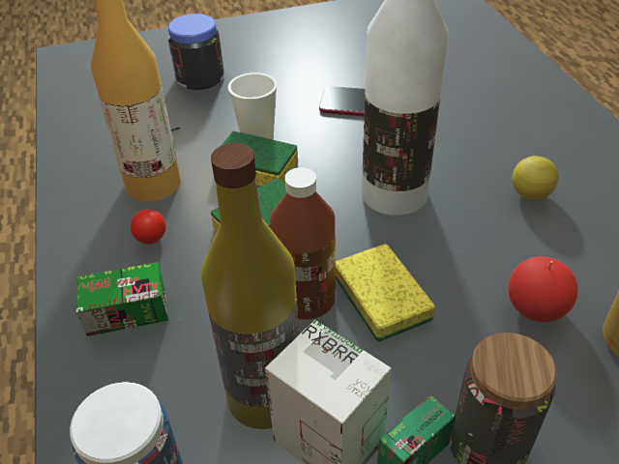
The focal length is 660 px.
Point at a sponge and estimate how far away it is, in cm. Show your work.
Location: (383, 292)
Opposite edges: (359, 253), (410, 329)
Apparent span = sqrt((410 - 359)**2 + (329 - 253)**2) = 92 px
Real span ~ 10.8 cm
Depth = focal length * real span / apparent span = 660 * 10.8 / 92 = 77.5 cm
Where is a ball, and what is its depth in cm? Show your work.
Location: (148, 226)
Opposite edges: (131, 227), (165, 227)
Apparent span = 165 - 131 = 34 px
Real span ~ 4.1 cm
Depth = focal length * real span / apparent span = 660 * 4.1 / 34 = 79.6 cm
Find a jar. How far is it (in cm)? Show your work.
Location: (195, 51)
Opposite edges: (190, 15), (200, 89)
Apparent span = sqrt((200 - 190)**2 + (89 - 15)**2) = 75 px
Real span ~ 11.6 cm
Depth = focal length * real span / apparent span = 660 * 11.6 / 75 = 102.1 cm
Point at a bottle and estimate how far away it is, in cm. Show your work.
Location: (247, 288)
Opposite edges: (203, 289), (295, 282)
Apparent span = sqrt((295 - 203)**2 + (289 - 282)**2) = 92 px
Real span ~ 7.3 cm
Depth = focal length * real span / apparent span = 660 * 7.3 / 92 = 52.4 cm
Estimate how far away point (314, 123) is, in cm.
100.6
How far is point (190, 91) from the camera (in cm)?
108.1
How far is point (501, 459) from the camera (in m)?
0.56
